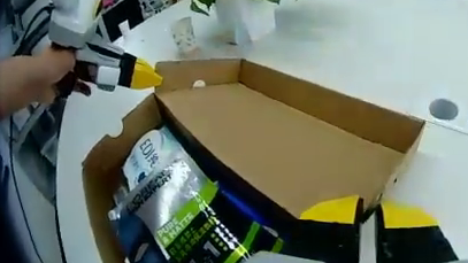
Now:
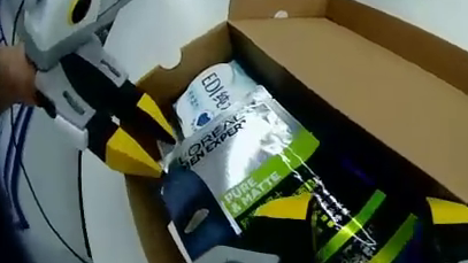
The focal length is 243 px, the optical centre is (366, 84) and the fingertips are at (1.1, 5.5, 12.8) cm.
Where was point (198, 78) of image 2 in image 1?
[137, 144]
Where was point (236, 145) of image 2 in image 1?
[164, 194]
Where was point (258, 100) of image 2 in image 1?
[178, 159]
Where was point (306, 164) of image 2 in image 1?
[209, 206]
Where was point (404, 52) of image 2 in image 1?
[302, 106]
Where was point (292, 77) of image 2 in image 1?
[201, 144]
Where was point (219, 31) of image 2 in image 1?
[149, 103]
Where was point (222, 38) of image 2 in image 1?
[152, 108]
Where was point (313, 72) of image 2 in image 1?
[218, 138]
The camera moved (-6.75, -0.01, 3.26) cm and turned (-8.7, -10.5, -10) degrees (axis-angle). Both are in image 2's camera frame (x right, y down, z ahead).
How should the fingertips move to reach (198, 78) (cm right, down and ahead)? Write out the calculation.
Same point in image 1: (137, 144)
Lens distortion: too large to triangulate
Depth ~ 20.8 cm
Right of the camera ~ -17.5 cm
Down from the camera ~ -0.6 cm
From the fingertips = (right, down, depth) - fingertips = (-17.5, -0.6, 20.8) - (1.1, 5.5, 12.8) = (-18.6, -6.1, 8.0) cm
Between the fingers? no
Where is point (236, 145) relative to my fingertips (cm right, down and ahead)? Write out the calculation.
Same point in image 1: (164, 194)
Lens distortion: too large to triangulate
Depth ~ 14.5 cm
Right of the camera ~ -8.9 cm
Down from the camera ~ 4.1 cm
From the fingertips = (right, down, depth) - fingertips = (-8.9, 4.1, 14.5) - (1.1, 5.5, 12.8) = (-10.0, -1.4, 1.7) cm
Between the fingers? no
